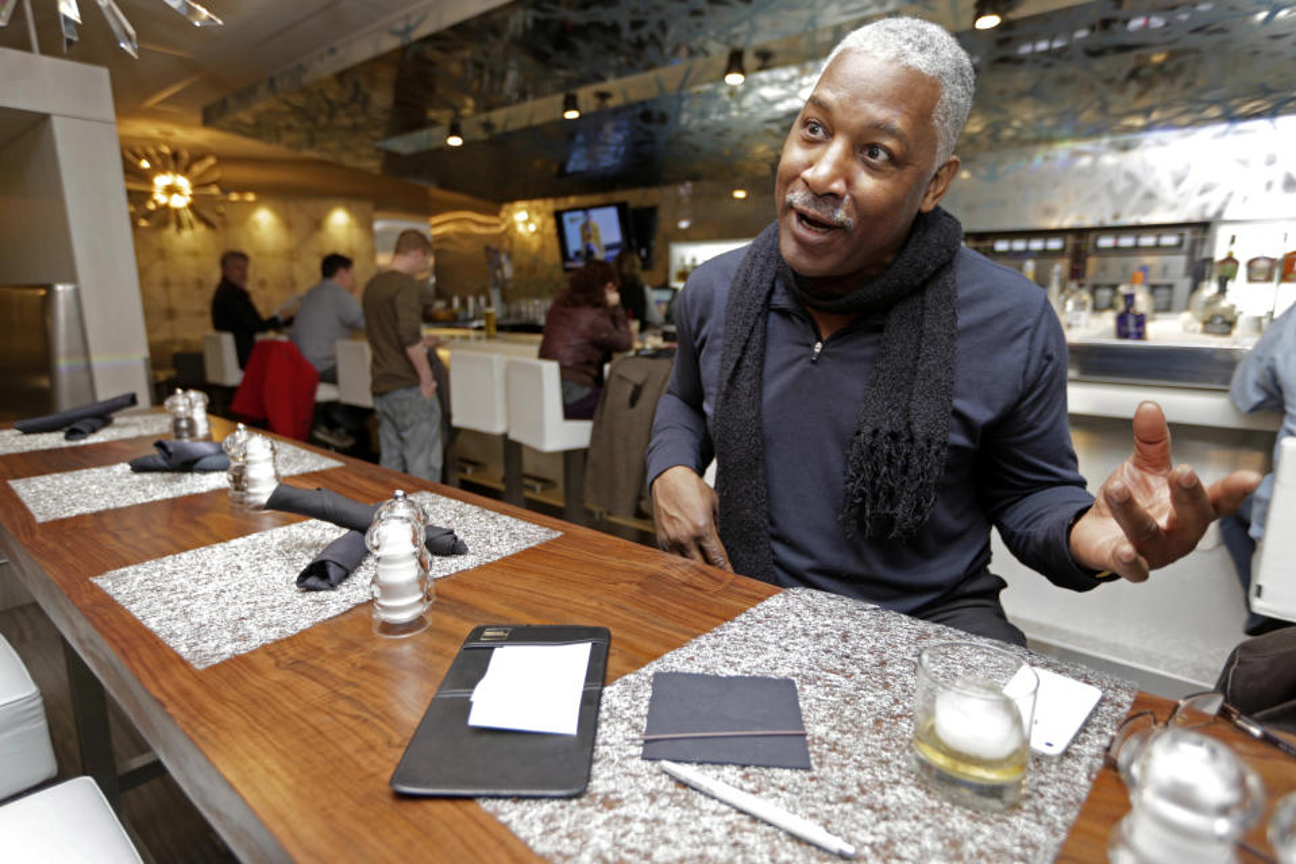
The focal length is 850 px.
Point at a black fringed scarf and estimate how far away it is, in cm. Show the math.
Location: (883, 411)
Opposite edges: (748, 575), (942, 211)
Size in the image = sqrt((942 - 748)^2 + (575 - 211)^2) = 412 px
Physical size: about 38.1 cm
Depth = focal length * physical size / size in the image = 850 * 38.1 / 412 = 78.6 cm
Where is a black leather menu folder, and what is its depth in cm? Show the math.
Location: (502, 748)
Opposite edges: (397, 791), (605, 662)
Size in the image = sqrt((605 - 397)^2 + (791 - 662)^2) = 245 px
Physical size: about 13.5 cm
Depth = focal length * physical size / size in the image = 850 * 13.5 / 245 = 46.8 cm
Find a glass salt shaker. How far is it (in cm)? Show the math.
Location: (400, 569)
Opposite edges: (397, 490), (401, 636)
Size in the image = sqrt((401 - 397)^2 + (636 - 490)^2) = 146 px
Physical size: about 10.4 cm
Depth = focal length * physical size / size in the image = 850 * 10.4 / 146 = 60.5 cm
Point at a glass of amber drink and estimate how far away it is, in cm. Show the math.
Location: (974, 722)
Opposite edges: (968, 641), (979, 809)
Size in the image = sqrt((979 - 968)^2 + (809 - 641)^2) = 168 px
Physical size: about 8.6 cm
Depth = focal length * physical size / size in the image = 850 * 8.6 / 168 = 43.5 cm
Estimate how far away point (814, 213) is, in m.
0.75
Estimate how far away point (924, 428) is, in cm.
74.7
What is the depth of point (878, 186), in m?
0.73
